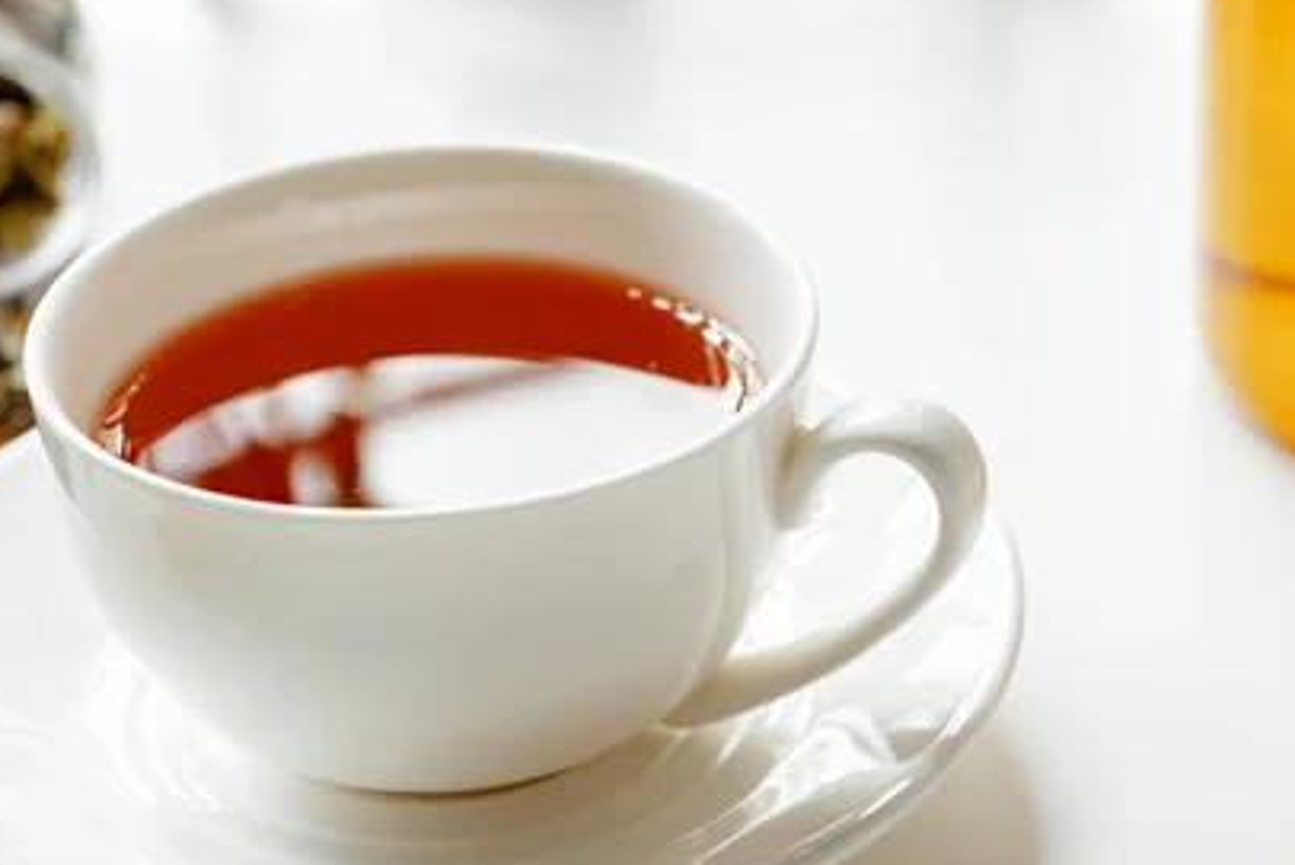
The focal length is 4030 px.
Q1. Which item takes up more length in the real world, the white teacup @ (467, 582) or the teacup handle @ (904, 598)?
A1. white teacup

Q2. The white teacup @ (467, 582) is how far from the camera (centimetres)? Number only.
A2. 45.7

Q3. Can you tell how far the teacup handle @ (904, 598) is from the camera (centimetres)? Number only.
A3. 49.1

